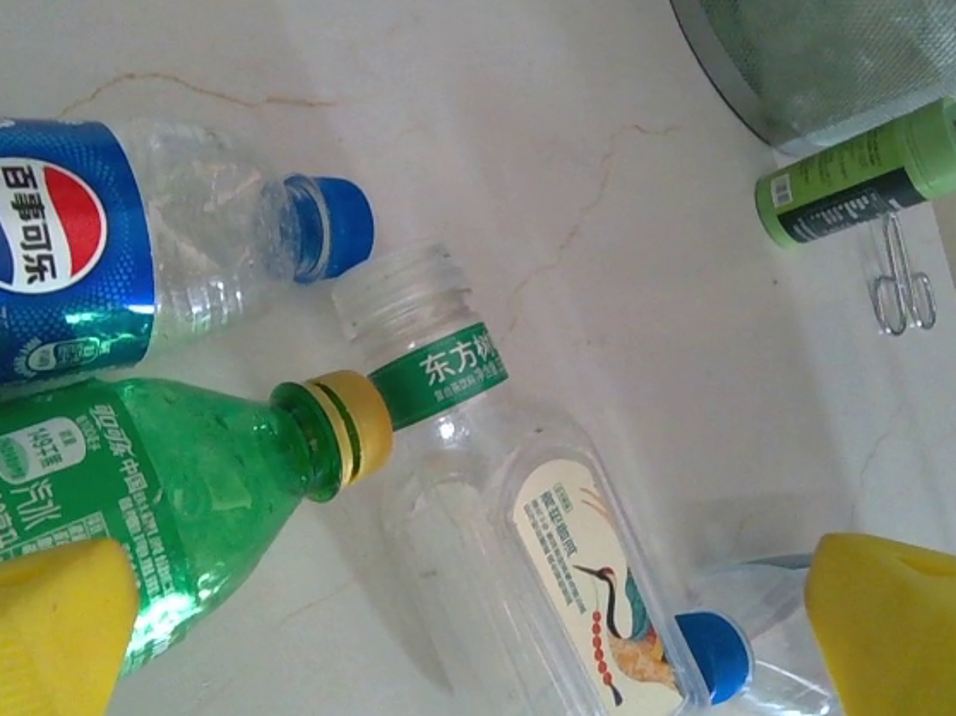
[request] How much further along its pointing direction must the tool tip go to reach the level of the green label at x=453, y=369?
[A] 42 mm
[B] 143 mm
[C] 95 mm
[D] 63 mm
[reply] C
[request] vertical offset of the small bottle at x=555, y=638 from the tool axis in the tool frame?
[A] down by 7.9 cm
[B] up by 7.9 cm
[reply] A
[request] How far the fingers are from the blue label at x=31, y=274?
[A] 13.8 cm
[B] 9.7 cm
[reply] B
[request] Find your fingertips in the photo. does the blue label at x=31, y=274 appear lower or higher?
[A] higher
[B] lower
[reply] A
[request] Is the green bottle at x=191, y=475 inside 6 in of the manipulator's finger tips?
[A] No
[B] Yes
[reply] B
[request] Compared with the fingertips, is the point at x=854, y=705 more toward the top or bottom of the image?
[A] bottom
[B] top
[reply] A
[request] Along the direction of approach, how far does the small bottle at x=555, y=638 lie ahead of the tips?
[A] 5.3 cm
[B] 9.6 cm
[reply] A
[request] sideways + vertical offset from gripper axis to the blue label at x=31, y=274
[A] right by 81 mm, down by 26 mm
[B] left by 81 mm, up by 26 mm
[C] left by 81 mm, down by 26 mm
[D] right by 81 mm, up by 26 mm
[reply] B
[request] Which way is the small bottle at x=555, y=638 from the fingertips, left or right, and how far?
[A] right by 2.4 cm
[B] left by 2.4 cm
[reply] A
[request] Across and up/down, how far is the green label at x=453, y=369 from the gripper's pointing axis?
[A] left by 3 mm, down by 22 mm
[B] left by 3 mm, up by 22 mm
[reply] A
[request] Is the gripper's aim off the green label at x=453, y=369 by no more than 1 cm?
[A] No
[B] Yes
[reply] A
